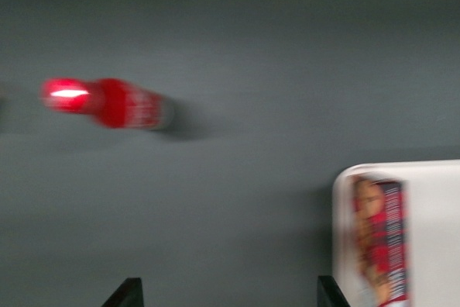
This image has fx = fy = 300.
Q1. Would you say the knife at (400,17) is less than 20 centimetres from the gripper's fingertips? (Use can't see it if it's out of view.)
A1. can't see it

Q2. By how much, and which way, is the tray at (453,239) off to the side of the gripper? (Use can't see it if it's out of view.)
A2. 30.7 centimetres to the right.

